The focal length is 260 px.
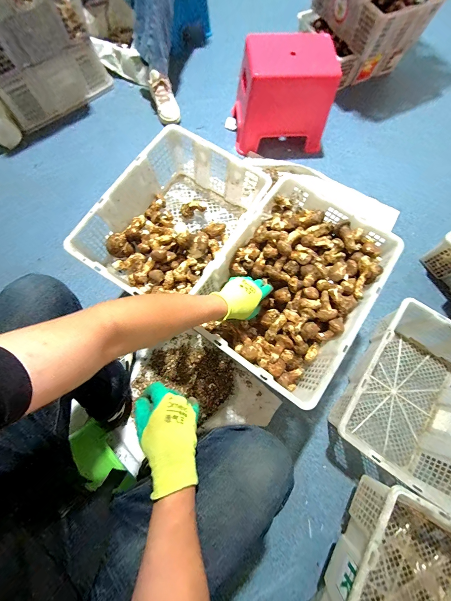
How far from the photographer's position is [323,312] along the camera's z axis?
0.614m

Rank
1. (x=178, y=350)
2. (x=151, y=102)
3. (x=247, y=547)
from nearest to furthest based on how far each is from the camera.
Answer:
1. (x=247, y=547)
2. (x=178, y=350)
3. (x=151, y=102)

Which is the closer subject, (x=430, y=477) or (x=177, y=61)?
(x=430, y=477)

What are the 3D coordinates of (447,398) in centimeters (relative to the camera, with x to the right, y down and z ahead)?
(77.1, 33.9, 89.3)

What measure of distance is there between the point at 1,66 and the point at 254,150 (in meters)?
1.062

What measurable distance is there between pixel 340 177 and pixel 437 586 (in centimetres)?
145.2

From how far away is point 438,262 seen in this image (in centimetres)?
101.2

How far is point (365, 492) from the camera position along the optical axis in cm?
68.8

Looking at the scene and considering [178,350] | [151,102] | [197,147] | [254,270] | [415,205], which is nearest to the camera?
[254,270]

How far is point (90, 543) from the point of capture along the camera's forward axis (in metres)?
0.367

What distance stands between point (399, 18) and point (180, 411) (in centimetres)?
174.8

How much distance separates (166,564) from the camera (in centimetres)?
30.0

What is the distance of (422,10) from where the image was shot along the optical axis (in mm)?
1137

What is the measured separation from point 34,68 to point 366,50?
147.3 centimetres

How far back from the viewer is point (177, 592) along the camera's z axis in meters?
0.290

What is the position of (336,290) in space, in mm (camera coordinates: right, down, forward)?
(265, -24, 613)

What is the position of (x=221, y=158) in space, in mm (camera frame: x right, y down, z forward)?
(-11, -440, 798)

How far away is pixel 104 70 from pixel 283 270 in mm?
1509

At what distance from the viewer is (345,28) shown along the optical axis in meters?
1.236

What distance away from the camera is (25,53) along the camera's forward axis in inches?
39.89

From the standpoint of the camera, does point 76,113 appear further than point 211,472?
Yes

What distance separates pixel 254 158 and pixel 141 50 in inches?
26.27

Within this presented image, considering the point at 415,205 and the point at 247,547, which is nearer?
the point at 247,547
